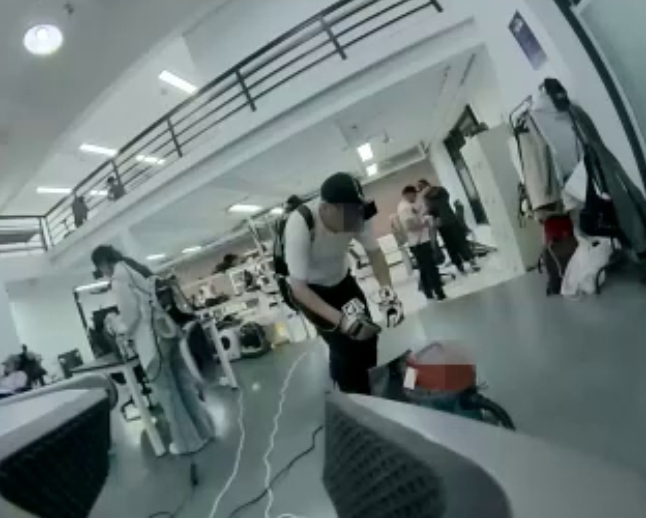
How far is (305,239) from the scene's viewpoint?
162.5 centimetres

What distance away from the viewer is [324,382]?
104.29 inches

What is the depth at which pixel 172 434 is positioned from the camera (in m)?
1.884

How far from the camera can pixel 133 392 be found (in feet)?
6.207

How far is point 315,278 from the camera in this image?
67.24 inches
